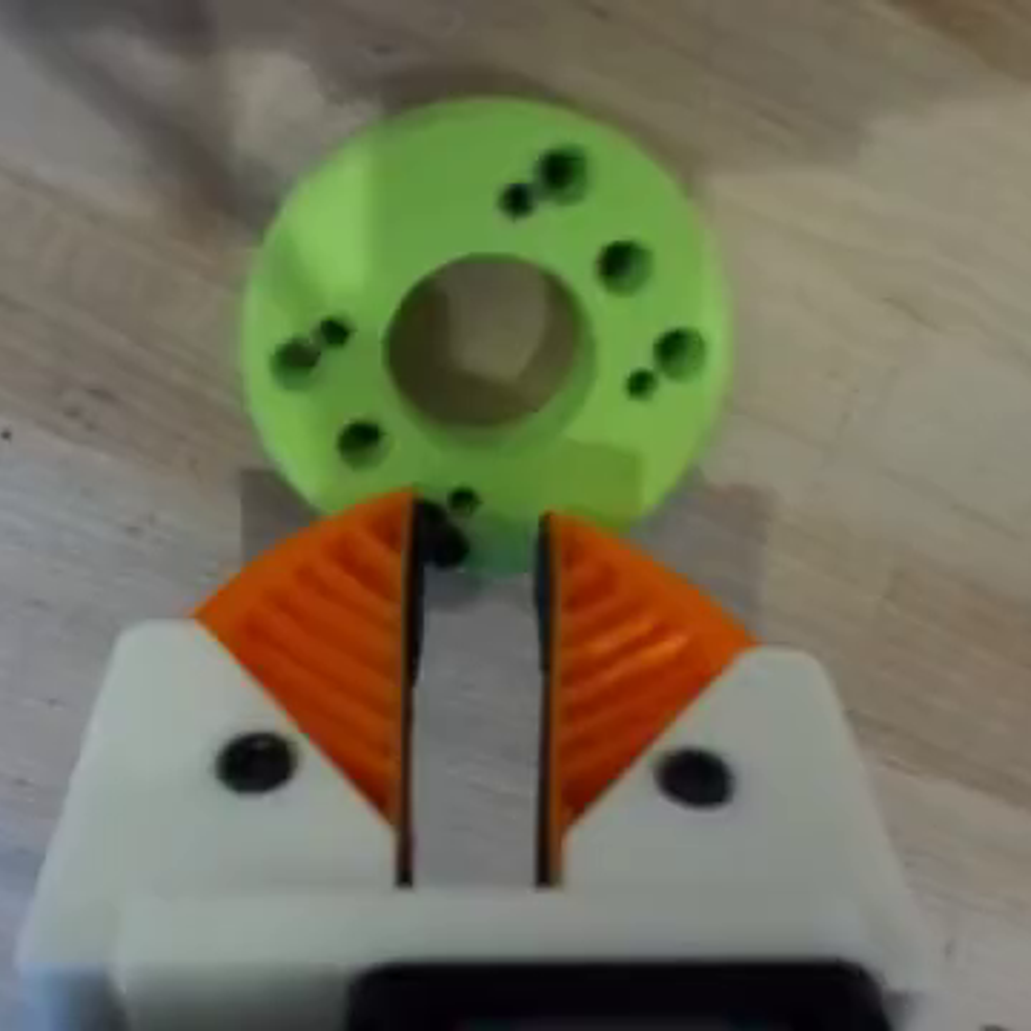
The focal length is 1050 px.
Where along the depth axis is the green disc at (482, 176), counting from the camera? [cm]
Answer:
18.1 cm.
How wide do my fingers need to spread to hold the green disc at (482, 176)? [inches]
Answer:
3.5 in.
